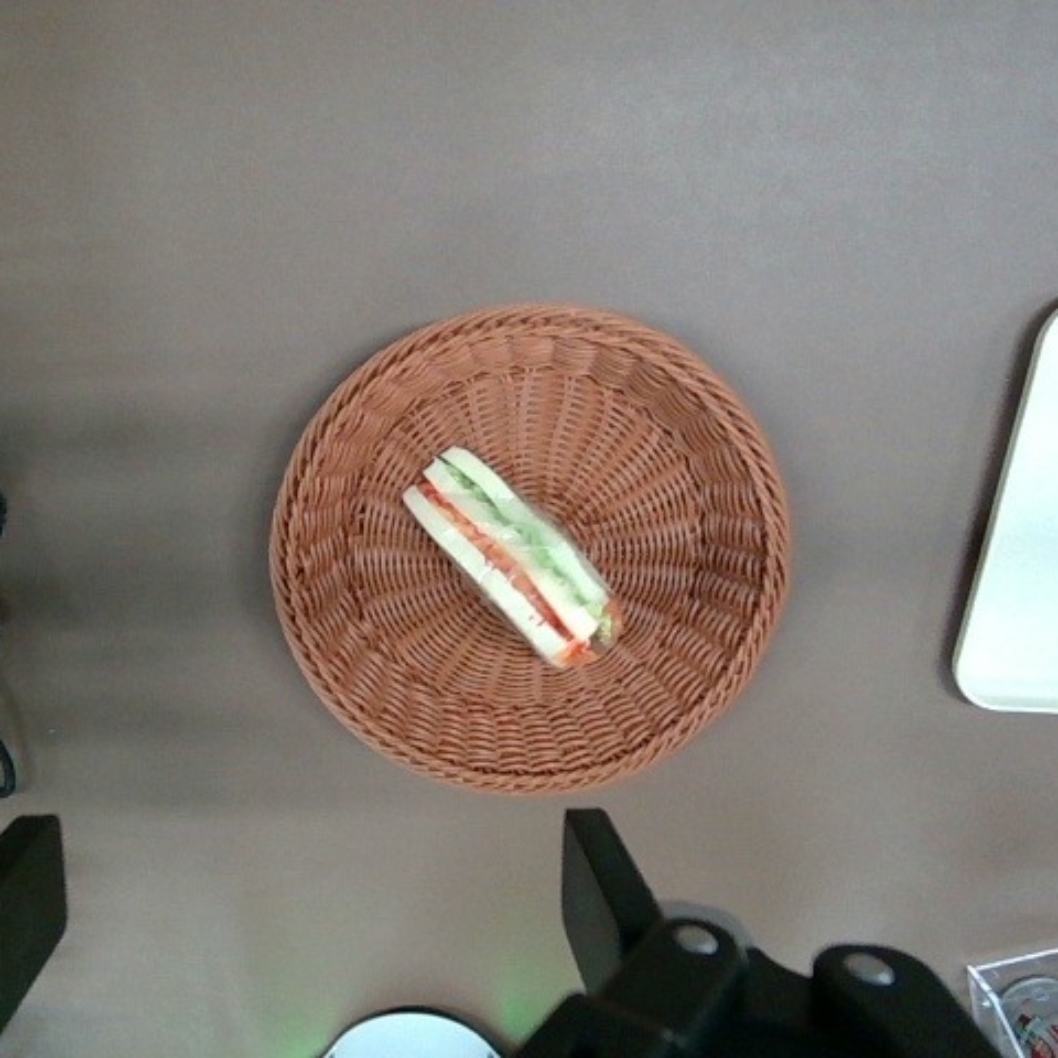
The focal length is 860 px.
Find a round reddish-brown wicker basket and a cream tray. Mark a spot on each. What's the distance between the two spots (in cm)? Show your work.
Round reddish-brown wicker basket: at (362, 662), depth ~ 53.8 cm
Cream tray: at (1054, 532), depth ~ 51.9 cm
Gap in the image plane ~ 43.2 cm
Depth gap = 53.8 - 51.9 = 1.9 cm
Total distance = sqrt(gap in the image plane**2 + depth gap**2) = sqrt(43.2**2 + 1.9**2) = 43.2 cm
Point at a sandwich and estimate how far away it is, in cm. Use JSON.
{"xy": [512, 549], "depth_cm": 45.3}
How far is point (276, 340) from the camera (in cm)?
50.6
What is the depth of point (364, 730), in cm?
52.2
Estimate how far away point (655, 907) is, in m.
0.12
